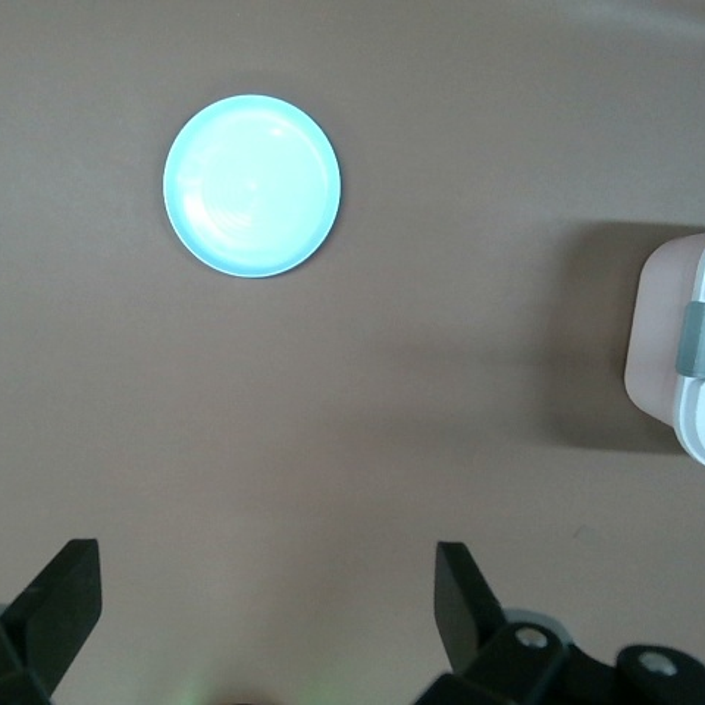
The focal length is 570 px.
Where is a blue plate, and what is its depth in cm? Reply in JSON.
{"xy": [251, 184], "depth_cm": 60.4}
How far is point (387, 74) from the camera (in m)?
0.593
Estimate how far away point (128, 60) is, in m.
0.590
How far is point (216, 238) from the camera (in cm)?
61.1
